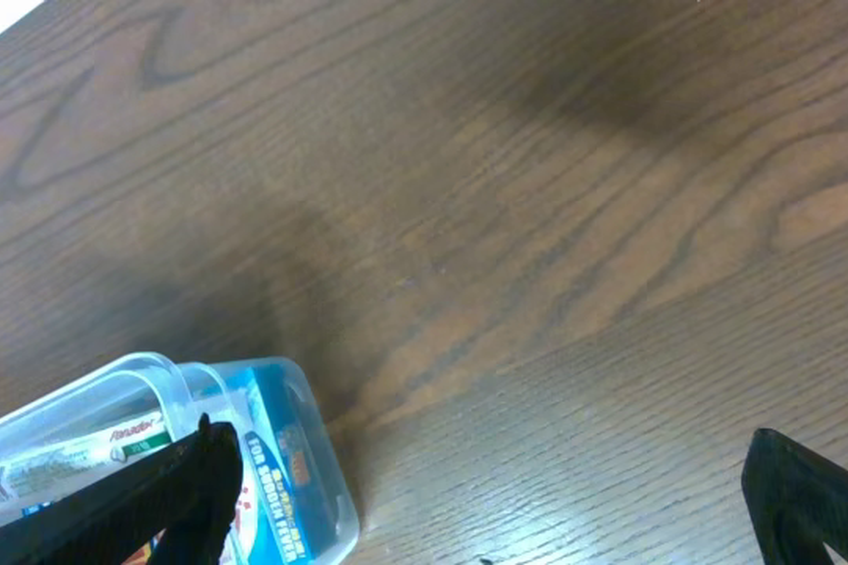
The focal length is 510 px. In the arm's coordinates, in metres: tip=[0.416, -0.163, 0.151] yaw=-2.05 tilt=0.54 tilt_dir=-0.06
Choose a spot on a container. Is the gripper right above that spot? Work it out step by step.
Container: at (110, 418)
Spot straight below the gripper: (569, 371)
Error right in the image ≈ -0.190 m
Error up in the image ≈ -0.019 m
Image right, in the arm's axes = (cos(yaw), sin(yaw)) = (cos(-2.05), sin(-2.05)) = (-0.461, -0.887)
Image up, in the arm's axes = (-sin(yaw), cos(yaw)) = (0.887, -0.461)
Move = error right × image right + error up × image up = -0.190 × (-0.461, -0.887) + (-0.019) × (0.887, -0.461) = (0.071, 0.177) m
New position = tip + move = (0.416, -0.163) + (0.071, 0.177) = (0.487, 0.014) m
Length of the move = √(0.071² + 0.177²) = 0.191 m
Lined up (within 0.02 m)? 0.191 ≥ 0.02, so no
